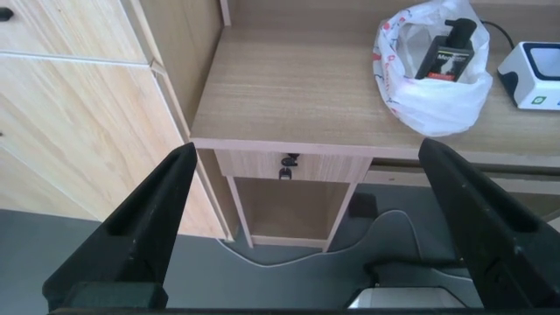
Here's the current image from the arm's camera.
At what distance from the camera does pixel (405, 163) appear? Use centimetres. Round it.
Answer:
55
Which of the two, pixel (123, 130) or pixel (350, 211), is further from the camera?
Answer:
pixel (350, 211)
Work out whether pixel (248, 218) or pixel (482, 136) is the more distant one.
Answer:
pixel (248, 218)
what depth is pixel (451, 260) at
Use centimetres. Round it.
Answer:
105
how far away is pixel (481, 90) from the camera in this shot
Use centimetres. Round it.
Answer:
42
